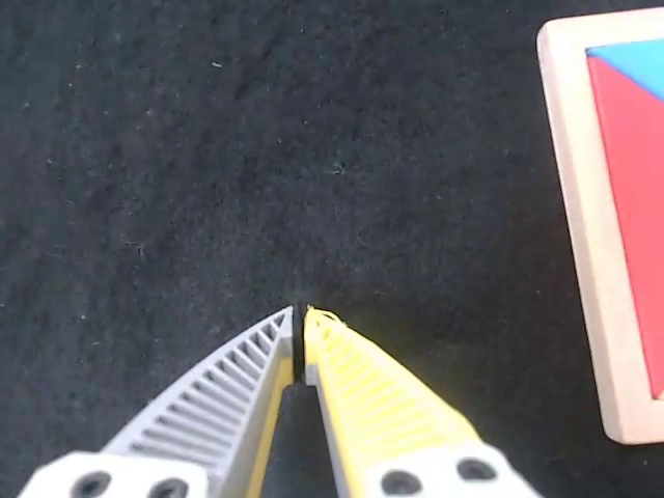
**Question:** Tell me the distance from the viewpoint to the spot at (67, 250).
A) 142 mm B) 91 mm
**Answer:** A

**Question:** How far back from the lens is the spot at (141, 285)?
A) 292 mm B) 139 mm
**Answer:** B

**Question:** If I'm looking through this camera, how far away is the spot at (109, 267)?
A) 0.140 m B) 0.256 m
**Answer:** A

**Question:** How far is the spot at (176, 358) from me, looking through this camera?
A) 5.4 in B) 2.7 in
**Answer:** A

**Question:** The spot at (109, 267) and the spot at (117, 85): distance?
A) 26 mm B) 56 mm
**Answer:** B

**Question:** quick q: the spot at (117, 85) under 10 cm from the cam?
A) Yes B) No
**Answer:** B

